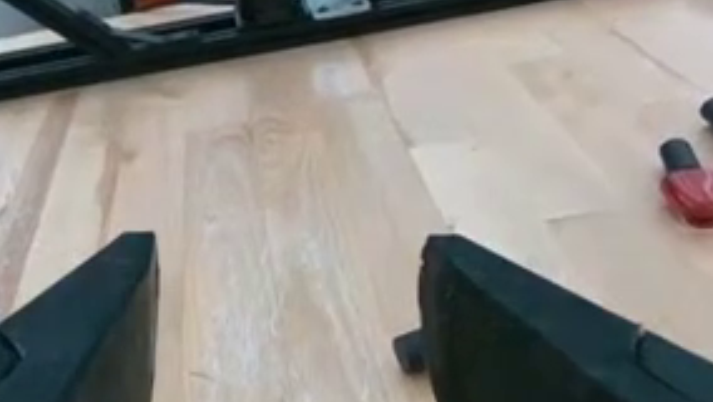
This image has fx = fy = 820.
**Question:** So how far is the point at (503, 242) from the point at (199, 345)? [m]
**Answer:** Close to 0.160 meters.

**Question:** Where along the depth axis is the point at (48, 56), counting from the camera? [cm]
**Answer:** Close to 70.1 centimeters.

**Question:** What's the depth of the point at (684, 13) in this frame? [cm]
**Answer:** Somewhere near 65.4 centimeters.

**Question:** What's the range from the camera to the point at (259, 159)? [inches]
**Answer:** Depth: 20.8 inches.

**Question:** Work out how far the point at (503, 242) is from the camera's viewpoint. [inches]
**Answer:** 16.9 inches.

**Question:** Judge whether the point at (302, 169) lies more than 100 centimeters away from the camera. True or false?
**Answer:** False.

